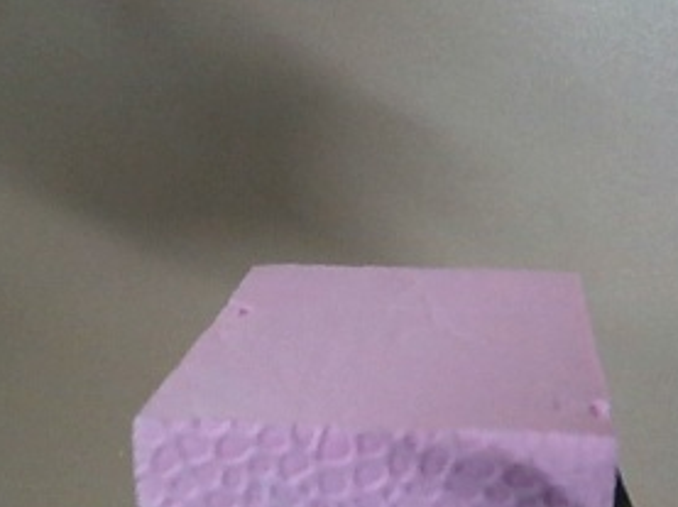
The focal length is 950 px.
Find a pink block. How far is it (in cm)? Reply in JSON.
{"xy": [375, 459], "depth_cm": 11.1}
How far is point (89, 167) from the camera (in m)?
0.312
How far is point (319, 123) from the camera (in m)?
0.308
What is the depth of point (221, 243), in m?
0.317
